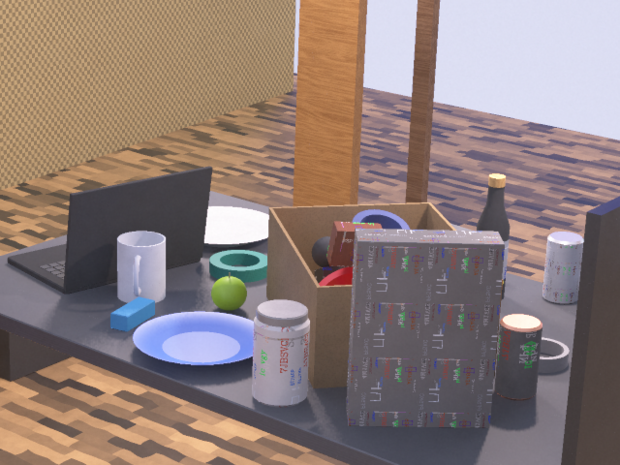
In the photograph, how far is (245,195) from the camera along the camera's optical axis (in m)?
6.225

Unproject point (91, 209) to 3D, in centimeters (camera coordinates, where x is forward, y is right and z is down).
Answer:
(262.8, -38.7, -4.0)

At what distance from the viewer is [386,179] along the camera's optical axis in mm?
6515

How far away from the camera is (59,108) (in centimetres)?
638.8

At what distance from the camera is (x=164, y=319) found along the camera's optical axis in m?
2.530

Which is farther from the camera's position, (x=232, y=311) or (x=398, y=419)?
(x=232, y=311)

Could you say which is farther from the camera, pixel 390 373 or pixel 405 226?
pixel 405 226

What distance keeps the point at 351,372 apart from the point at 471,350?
0.179 m

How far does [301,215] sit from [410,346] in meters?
0.549

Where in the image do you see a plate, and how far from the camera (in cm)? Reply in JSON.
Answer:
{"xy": [197, 338], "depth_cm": 249.4}

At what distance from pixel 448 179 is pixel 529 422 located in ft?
14.260

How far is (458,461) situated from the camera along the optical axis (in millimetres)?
2116

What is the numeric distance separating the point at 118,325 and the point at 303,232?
0.381 m

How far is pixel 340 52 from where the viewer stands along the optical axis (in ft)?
15.286

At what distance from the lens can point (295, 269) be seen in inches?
95.71

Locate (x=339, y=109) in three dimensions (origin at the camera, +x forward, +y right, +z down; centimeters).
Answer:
(471.5, 9.4, -38.9)

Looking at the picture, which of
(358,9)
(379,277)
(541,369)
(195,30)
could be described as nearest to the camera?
(379,277)

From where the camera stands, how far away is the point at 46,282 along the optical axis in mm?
2711
